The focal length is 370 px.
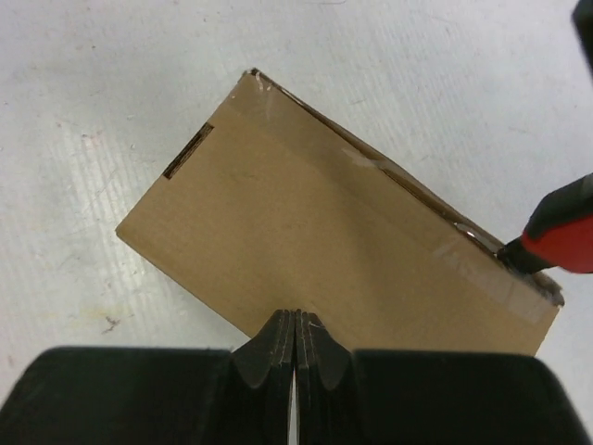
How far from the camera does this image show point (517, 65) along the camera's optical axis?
234 mm

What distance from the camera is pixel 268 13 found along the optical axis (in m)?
0.216

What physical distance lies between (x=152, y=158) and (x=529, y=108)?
23.2 centimetres

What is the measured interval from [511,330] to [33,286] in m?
0.224

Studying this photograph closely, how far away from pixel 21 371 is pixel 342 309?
0.505ft

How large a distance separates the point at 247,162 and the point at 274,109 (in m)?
0.026

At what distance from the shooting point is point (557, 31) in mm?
242

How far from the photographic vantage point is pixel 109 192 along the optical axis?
0.188m

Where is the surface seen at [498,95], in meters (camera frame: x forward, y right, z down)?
(0.228, 0.129, -0.079)

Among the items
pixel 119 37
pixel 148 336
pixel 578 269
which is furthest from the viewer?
pixel 119 37

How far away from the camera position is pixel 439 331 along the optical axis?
15.3cm

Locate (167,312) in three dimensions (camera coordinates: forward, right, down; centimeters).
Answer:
(18.3, -6.4, 4.6)

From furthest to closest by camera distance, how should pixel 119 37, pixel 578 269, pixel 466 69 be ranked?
pixel 466 69 → pixel 119 37 → pixel 578 269

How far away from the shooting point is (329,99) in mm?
213

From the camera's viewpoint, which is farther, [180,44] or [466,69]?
[466,69]

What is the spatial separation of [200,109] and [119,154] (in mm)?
49

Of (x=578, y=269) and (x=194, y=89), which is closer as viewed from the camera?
(x=578, y=269)

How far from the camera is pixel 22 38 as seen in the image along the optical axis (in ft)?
0.642

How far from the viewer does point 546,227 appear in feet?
0.430

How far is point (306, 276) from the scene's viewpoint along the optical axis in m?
0.150

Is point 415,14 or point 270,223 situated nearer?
point 270,223

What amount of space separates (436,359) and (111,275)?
0.181 metres

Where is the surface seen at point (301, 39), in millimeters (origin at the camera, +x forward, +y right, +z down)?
(216, 4, -108)
